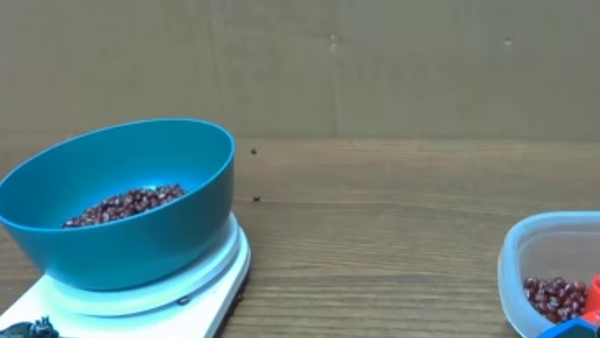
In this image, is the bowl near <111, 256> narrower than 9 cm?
no

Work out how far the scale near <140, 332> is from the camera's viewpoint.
approximately 34.0 cm

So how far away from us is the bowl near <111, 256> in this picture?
approximately 32.3 cm

